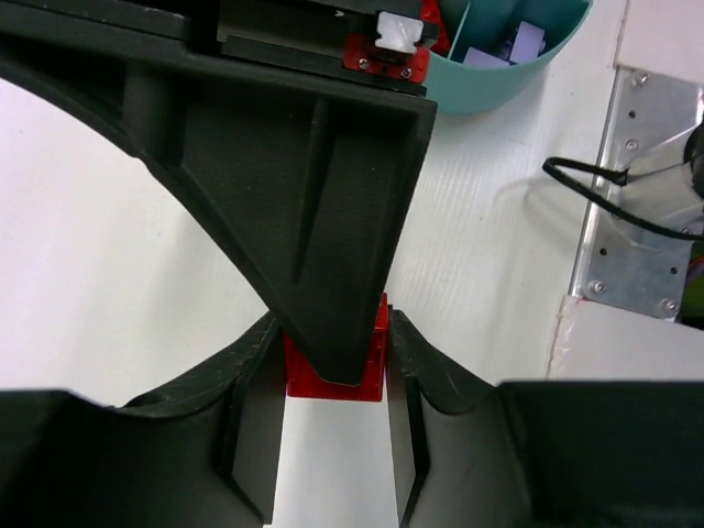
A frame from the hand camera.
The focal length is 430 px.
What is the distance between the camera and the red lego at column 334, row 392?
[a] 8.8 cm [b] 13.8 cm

[b] 13.8 cm

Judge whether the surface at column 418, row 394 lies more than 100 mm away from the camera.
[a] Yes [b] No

[b] No

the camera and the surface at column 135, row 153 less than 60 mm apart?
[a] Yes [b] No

[b] No

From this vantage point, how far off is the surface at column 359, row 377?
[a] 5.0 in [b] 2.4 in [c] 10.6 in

[a] 5.0 in

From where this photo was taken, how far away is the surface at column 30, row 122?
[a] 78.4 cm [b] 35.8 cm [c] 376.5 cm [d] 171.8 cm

[b] 35.8 cm

